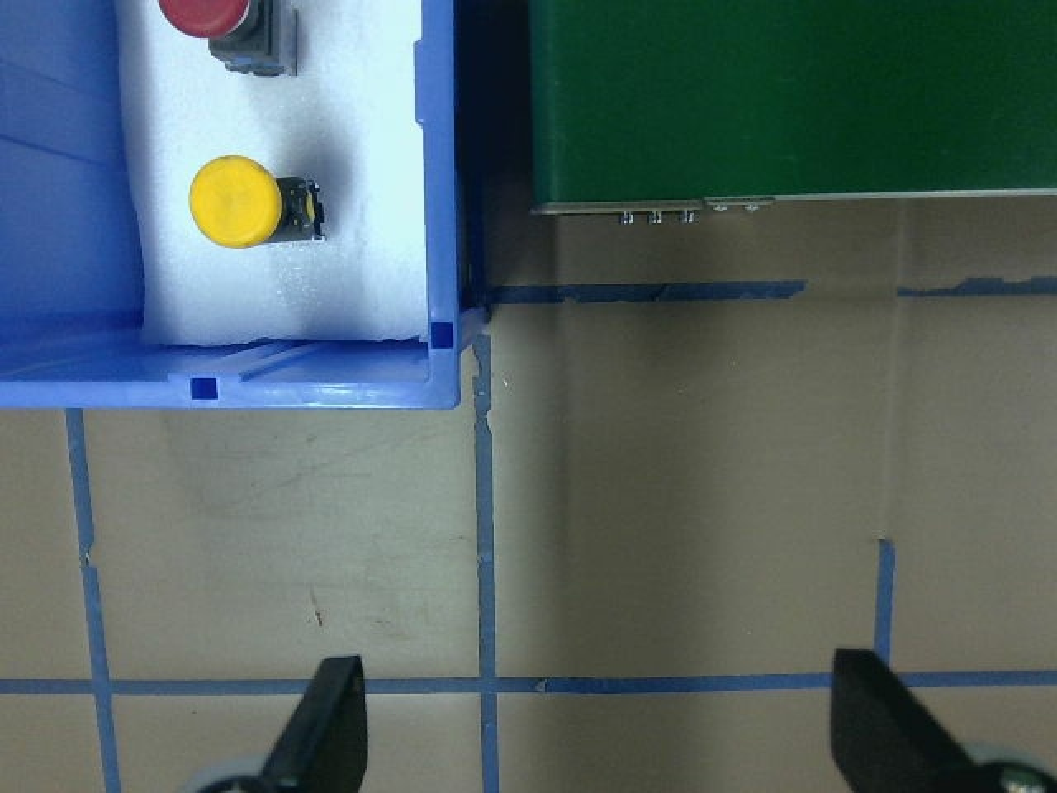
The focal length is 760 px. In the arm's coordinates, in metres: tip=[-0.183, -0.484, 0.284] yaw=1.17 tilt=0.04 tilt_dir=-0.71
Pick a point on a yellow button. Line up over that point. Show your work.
Yellow button: pixel (230, 202)
Spot straight below the gripper: (561, 425)
Gap right in the picture ≈ -0.142 m
Gap up in the picture ≈ 0.117 m
Picture right, in the arm's axes = (cos(yaw), sin(yaw)) = (cos(1.17), sin(1.17)) = (0.390, 0.921)
Picture up, in the arm's axes = (-sin(yaw), cos(yaw)) = (-0.921, 0.390)
Move = gap right · picture right + gap up · picture up = -0.142 · (0.390, 0.921) + 0.117 · (-0.921, 0.390) = (-0.163, -0.085) m
Goal = tip + move = (-0.183, -0.484) + (-0.163, -0.085) = (-0.346, -0.569) m
Distance to move = √((-0.163)² + (-0.085)²) = 0.184 m
Already lined up (within 0.02 m)? 0.184 ≥ 0.02, so no
